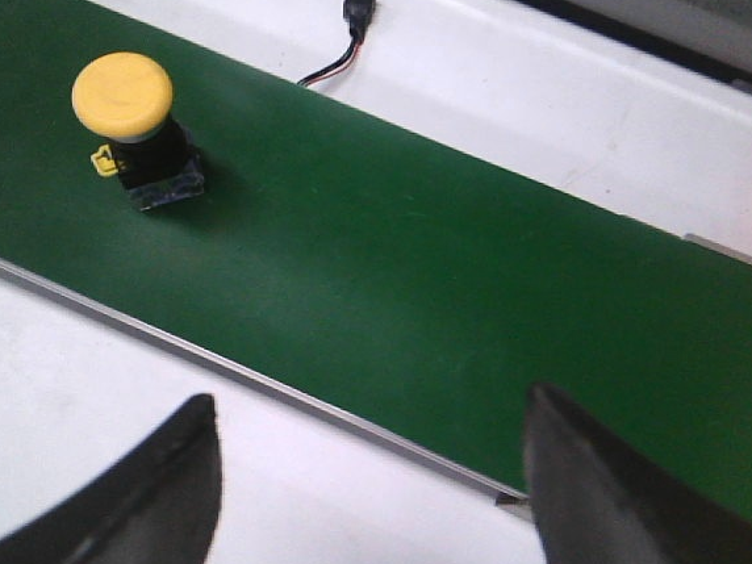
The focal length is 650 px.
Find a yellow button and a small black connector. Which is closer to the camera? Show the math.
Yellow button: at (122, 94), depth ≈ 24.3 cm
Small black connector: at (359, 7), depth ≈ 43.3 cm
Compare the depths: 24.3 < 43.3
Closer to the camera: yellow button
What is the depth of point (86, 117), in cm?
24.0
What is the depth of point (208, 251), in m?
0.309
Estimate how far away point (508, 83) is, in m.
0.435
